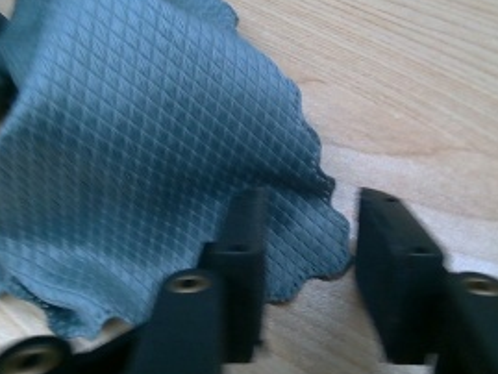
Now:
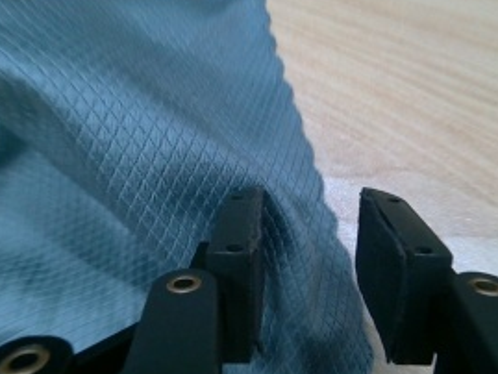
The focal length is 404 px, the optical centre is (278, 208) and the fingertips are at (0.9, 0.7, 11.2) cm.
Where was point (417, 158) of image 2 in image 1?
[477, 139]
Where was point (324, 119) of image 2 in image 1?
[377, 97]
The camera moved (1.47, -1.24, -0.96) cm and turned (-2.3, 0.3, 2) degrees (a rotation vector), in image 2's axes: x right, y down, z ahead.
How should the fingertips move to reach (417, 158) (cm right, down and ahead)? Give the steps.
In image 1: (477, 139)
Lens distortion: small
Corrected for the turn = (477, 139) rotated by (2.3, -0.3, -2) degrees = (473, 115)
Disparity in x = 473 - 417 = 56 px
Pixels from centre = 473 - 278 = 195 px
Depth = (focal length * move right - pixels from centre * move ahead) / disparity = (404 * 1.47 - 195 * (-0.96)) / 56 = (593.88 - (-187.2)) / 56 = 781.08 / 56 = 13.9 cm
Right of the camera = (x - centre x) * depth / focal length = (417 - 278) * 13.9 / 404 = 4.8 cm
Down from the camera = (y - centre y) * depth / focal length = (158 - 208) * 13.9 / 404 = -1.7 cm
From the fingertips = (right, down, depth) - fingertips = (4.8, -1.7, 13.9) - (0.9, 0.7, 11.2) = (3.9, -2.4, 2.7) cm
Would the fingertips close on that exact spot? no
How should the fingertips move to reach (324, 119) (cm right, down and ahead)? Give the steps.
In image 1: (377, 97)
Lens distortion: small
Corrected for the turn = (377, 97) rotated by (2.3, -0.3, -2) degrees = (372, 76)
Disparity in x = 372 - 324 = 48 px
Pixels from centre = 372 - 278 = 94 px
Depth = (focal length * move right - pixels from centre * move ahead) / disparity = (404 * 1.47 - 94 * (-0.96)) / 48 = (593.88 - (-90.24)) / 48 = 684.12 / 48 = 14.3 cm
Right of the camera = (x - centre x) * depth / focal length = (324 - 278) * 14.3 / 404 = 1.6 cm
Down from the camera = (y - centre y) * depth / focal length = (119 - 208) * 14.3 / 404 = -3.2 cm
From the fingertips = (right, down, depth) - fingertips = (1.6, -3.2, 14.3) - (0.9, 0.7, 11.2) = (0.7, -3.9, 3.1) cm
Would the fingertips close on that exact spot? no
